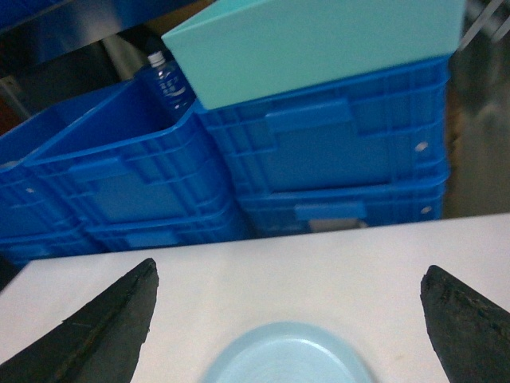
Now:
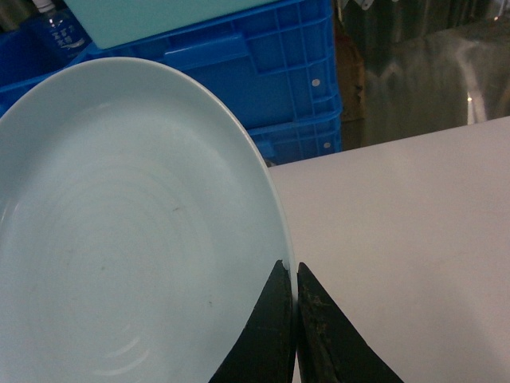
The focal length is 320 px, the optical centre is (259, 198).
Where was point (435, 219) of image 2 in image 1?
out of view
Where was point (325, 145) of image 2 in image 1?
[424, 210]
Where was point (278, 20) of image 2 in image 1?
[387, 86]
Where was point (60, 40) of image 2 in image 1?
[165, 89]
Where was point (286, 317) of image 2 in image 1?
on the gripper
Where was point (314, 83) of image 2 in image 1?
[419, 147]
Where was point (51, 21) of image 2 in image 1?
[160, 73]
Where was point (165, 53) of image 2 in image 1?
[266, 115]
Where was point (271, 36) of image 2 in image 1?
[377, 101]
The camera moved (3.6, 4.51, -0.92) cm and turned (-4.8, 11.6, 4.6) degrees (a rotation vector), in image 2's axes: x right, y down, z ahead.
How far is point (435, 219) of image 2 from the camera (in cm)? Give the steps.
In image 1: out of view, so can't triangulate
Depth ~ 36.1 cm
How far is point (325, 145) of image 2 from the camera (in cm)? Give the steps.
In image 1: (424, 210)
Lens distortion: small
Corrected for the turn = (424, 210) rotated by (4.8, -11.6, -4.6) degrees = (348, 173)
Shift in y = 173 - 145 = 28 px
Pixels from centre = 173 - 198 = -25 px
Depth = (focal length * move down - pixels from centre * move ahead) / shift = (320 * 4.51 - (-25) * (-0.92)) / 28 = (1443.2 - 23) / 28 = 1420.2 / 28 = 50.7 cm
